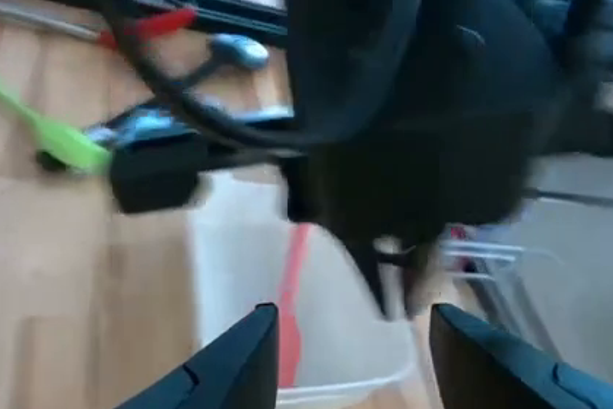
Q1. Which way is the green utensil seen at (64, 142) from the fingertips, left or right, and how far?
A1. Best guess: 22.7 cm to the left.

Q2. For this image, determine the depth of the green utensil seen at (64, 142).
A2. 39.8 cm.

